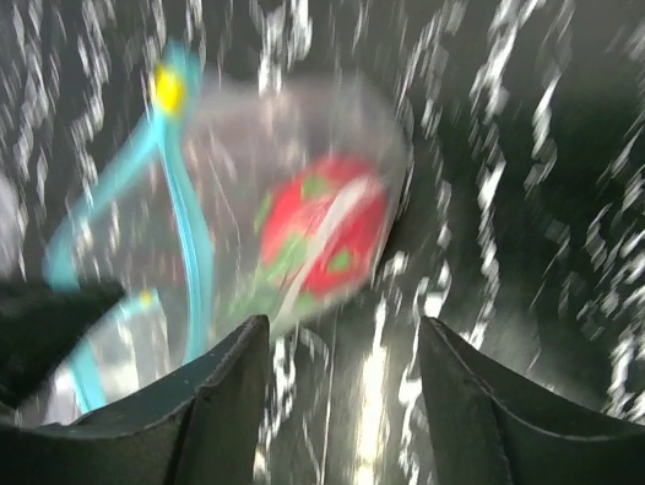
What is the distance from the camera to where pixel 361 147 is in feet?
1.436

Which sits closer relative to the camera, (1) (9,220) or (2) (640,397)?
(2) (640,397)

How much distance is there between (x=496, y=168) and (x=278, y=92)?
8.85 inches

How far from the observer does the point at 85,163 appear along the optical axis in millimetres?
608

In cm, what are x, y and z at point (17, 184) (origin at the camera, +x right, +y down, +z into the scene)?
(-41.1, -7.7, 67.0)

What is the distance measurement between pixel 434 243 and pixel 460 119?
0.105 m

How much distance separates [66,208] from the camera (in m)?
0.622

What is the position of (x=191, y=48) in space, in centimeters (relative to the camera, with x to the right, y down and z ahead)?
(-14.1, -20.9, 53.5)

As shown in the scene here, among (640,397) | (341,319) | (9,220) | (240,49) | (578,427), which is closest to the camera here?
(578,427)

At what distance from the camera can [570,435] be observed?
2.28 inches

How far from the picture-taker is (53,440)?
0.139ft

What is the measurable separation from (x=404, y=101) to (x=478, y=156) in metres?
0.084

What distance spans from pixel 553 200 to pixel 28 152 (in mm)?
649

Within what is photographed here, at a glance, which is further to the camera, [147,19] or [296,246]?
[147,19]

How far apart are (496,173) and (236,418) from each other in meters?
0.333

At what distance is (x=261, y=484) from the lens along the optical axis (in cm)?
47.4

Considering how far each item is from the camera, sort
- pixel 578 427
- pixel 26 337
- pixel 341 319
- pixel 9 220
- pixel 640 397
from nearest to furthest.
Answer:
pixel 578 427 < pixel 26 337 < pixel 640 397 < pixel 341 319 < pixel 9 220

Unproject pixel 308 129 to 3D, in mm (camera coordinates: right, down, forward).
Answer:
(-13, -107, 464)

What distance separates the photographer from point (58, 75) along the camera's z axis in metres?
0.638

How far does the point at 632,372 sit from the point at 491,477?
0.331 metres

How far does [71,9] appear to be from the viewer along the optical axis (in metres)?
0.630

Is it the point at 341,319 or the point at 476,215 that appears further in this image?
the point at 341,319

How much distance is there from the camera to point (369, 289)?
429mm
